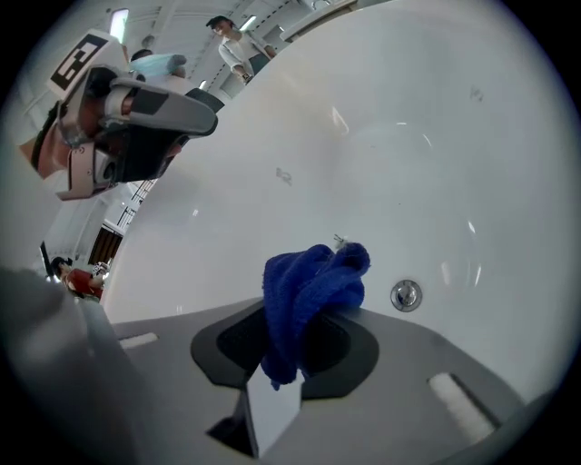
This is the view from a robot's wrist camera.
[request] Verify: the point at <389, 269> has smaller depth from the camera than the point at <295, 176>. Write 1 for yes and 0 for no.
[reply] 1
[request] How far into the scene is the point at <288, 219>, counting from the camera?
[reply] 34.6 centimeters
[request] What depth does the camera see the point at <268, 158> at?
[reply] 36.4 centimeters
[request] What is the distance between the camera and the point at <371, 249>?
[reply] 32.6 centimeters
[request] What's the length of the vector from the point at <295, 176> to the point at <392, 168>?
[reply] 32.1 centimeters
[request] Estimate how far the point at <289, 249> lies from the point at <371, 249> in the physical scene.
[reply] 21.6 centimeters
